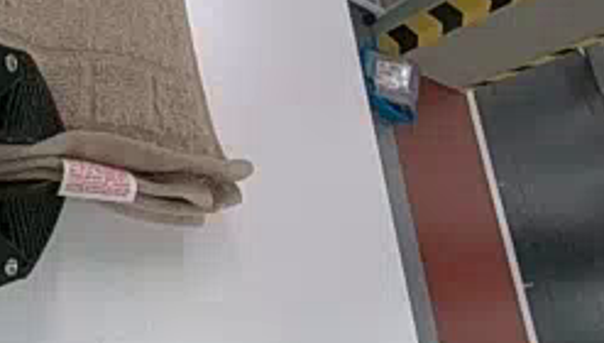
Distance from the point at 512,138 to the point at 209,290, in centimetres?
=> 339 cm.
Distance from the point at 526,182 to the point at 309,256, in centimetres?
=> 331 cm.
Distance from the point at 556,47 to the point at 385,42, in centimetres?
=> 80 cm.
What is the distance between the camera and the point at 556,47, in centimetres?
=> 246 cm.
